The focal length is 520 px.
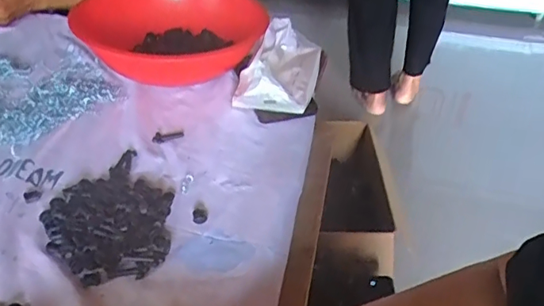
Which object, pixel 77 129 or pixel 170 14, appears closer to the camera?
pixel 77 129

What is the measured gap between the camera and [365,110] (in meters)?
1.448

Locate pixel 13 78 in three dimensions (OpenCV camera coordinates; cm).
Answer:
(-33.4, -9.7, 66.6)

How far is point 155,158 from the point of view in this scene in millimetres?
552

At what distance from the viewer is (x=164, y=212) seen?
1.595ft

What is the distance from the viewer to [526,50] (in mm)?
2203

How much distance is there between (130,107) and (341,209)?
0.565 meters

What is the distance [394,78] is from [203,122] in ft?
3.113

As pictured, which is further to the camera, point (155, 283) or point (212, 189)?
point (212, 189)

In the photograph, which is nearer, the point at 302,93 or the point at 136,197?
the point at 136,197

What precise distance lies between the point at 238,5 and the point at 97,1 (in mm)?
185

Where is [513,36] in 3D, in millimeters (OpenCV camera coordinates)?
(1070, -515, 2287)

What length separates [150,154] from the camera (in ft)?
1.826

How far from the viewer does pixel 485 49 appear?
2.523 metres

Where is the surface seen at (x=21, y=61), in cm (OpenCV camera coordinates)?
(-34.0, -12.4, 70.1)

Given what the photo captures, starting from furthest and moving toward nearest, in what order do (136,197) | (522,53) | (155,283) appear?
(522,53), (136,197), (155,283)

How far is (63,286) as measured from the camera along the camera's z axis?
0.422 m

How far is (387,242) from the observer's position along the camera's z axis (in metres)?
0.890

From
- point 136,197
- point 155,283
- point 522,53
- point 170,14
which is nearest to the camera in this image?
point 155,283

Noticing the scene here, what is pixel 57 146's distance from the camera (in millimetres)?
569

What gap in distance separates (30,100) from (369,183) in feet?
2.081

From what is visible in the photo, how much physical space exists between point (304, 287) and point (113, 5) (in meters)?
0.470

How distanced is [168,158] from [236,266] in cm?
16.9
